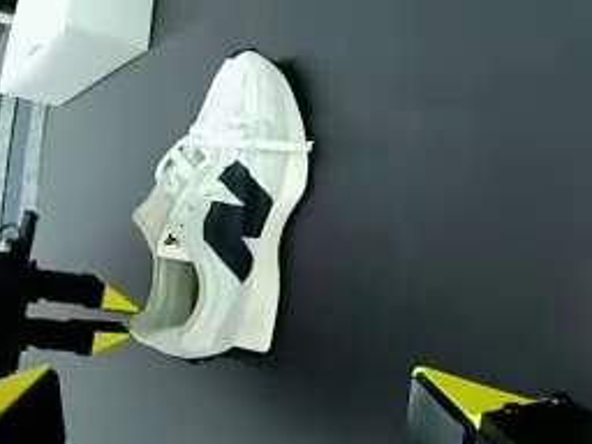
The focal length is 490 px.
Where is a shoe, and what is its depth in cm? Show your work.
Pixel: (220, 202)
Opposite edges: (185, 358), (253, 51)
Size in pixels = sqrt((253 - 185)**2 + (358 - 51)**2) = 314 px
Physical size ~ 28.2 cm
Depth = focal length * physical size / size in pixels = 490 * 28.2 / 314 = 44.0 cm
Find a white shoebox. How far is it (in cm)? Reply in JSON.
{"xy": [82, 17], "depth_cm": 62.2}
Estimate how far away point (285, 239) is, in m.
0.45
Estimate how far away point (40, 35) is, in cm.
69.4
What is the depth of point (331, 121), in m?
0.42
